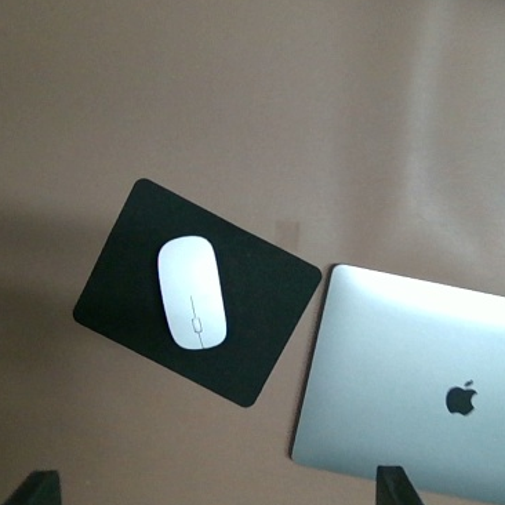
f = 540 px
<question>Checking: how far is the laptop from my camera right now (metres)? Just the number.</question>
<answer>0.530</answer>
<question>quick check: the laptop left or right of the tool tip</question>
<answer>right</answer>
